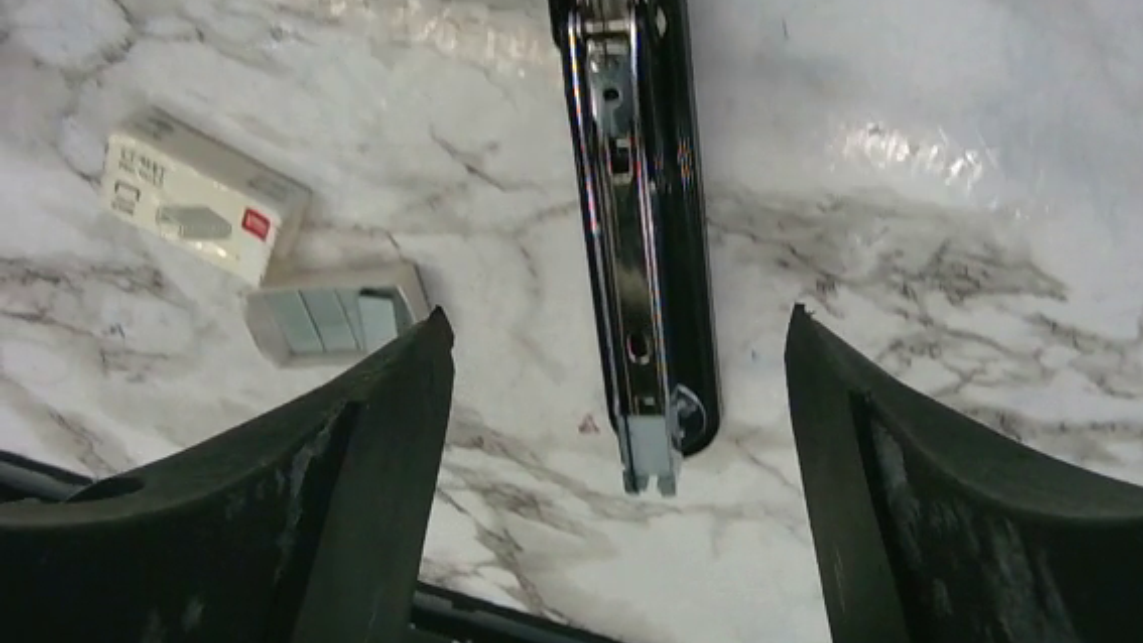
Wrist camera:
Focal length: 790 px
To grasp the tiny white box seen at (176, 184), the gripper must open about 3 cm.
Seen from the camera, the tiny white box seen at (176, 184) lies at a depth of 23 cm.
